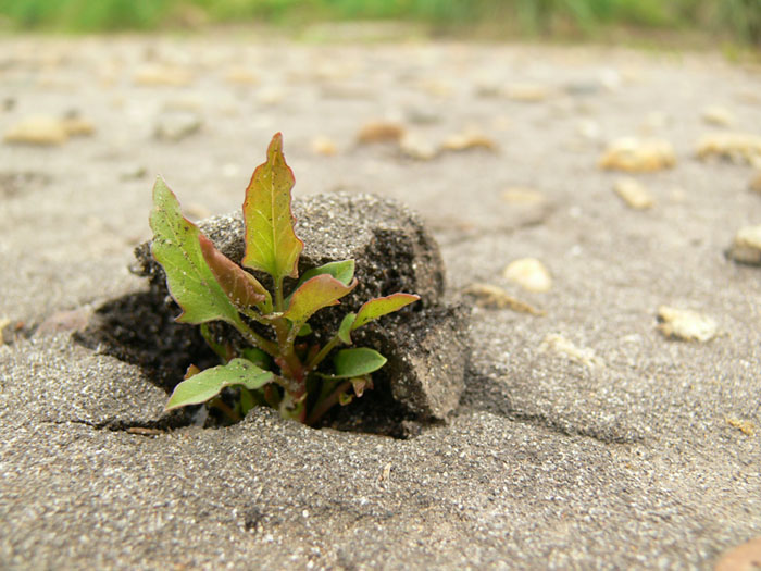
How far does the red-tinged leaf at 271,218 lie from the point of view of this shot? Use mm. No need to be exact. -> 158 mm
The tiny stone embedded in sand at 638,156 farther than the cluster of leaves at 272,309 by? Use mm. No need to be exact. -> 140 mm
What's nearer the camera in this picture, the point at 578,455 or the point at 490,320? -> the point at 578,455
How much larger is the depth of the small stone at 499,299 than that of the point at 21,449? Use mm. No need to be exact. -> 57 mm
